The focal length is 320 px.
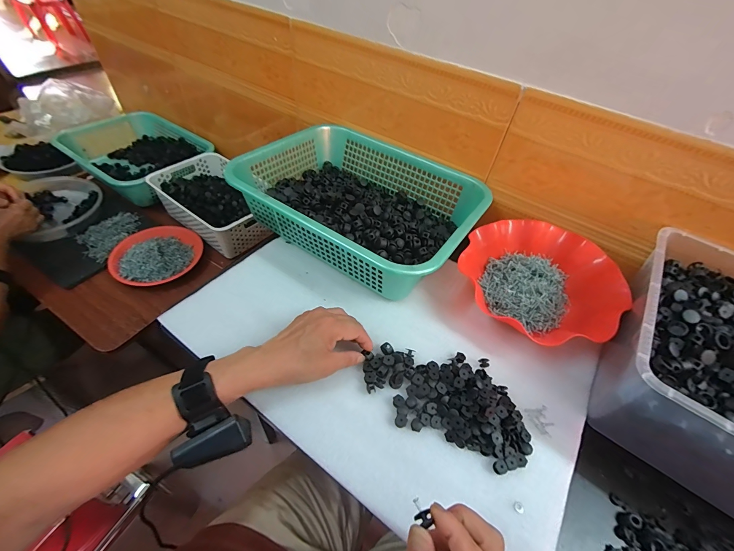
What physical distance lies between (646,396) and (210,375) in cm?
44.4

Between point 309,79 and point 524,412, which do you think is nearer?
point 524,412

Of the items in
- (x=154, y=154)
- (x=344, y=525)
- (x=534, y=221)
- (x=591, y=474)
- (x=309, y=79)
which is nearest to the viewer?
(x=591, y=474)

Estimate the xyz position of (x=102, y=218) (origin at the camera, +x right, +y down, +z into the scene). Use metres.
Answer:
(-0.707, -0.152, 0.862)

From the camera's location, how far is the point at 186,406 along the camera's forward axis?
321mm

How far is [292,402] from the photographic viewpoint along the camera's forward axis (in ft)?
1.256

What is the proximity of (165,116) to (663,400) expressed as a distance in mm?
1441

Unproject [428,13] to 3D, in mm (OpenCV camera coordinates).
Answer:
(95, -405, 499)

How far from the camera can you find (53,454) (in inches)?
10.92

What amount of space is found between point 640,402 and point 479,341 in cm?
17.9

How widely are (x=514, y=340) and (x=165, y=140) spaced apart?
1.160m

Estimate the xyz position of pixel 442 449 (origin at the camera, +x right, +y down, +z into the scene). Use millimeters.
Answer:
(85, 196, 364)

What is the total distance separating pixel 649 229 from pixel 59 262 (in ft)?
3.823

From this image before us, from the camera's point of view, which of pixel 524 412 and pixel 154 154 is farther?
pixel 154 154

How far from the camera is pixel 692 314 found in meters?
0.363

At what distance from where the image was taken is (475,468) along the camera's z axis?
0.355 m

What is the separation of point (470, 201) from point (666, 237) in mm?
280

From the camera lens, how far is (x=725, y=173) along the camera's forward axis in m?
0.404

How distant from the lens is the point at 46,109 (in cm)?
111.0

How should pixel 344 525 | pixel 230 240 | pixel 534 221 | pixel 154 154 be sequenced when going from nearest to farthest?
1. pixel 344 525
2. pixel 534 221
3. pixel 230 240
4. pixel 154 154

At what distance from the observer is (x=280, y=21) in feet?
2.083

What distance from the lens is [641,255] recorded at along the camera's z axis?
49.2cm
